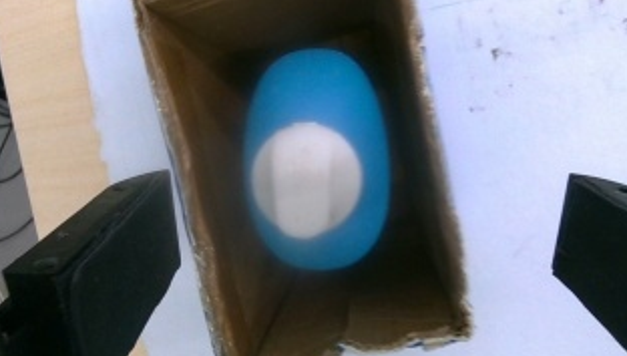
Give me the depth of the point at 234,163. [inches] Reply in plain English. Measured from the camera, the point at 234,163 is 9 inches away.
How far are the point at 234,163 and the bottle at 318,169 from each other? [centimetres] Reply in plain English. The vector from the point at 234,163 to the bottle at 318,169 has a length of 11 centimetres.
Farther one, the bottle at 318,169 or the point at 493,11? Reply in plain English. When the bottle at 318,169 and the point at 493,11 are compared by camera distance, the farther is the point at 493,11.
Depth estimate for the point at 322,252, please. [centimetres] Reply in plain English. The range from the camera to the point at 322,252 is 14 centimetres.
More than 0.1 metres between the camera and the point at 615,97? Yes.
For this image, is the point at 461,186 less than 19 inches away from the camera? Yes.
